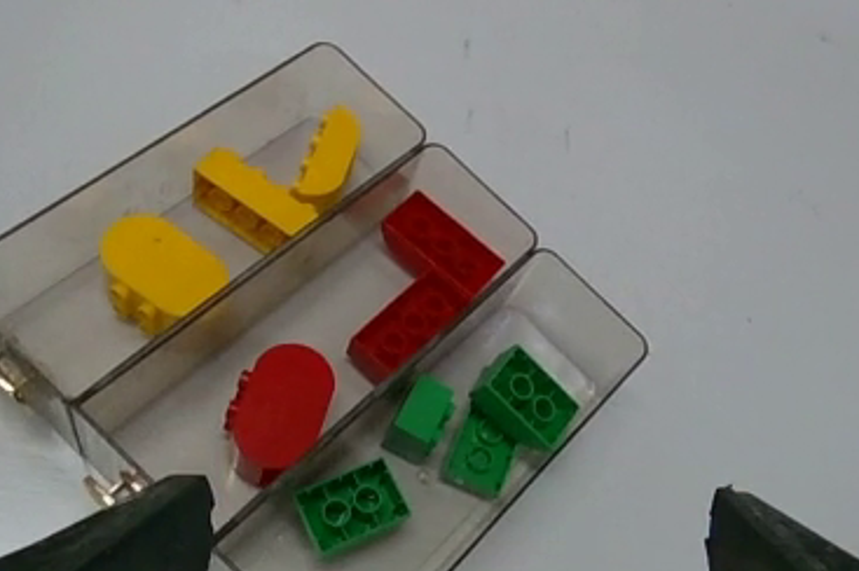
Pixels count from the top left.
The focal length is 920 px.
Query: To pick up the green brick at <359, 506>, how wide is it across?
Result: approx. 3.4 cm
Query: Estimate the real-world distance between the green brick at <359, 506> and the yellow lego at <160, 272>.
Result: approx. 14.4 cm
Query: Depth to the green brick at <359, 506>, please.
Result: approx. 43.8 cm
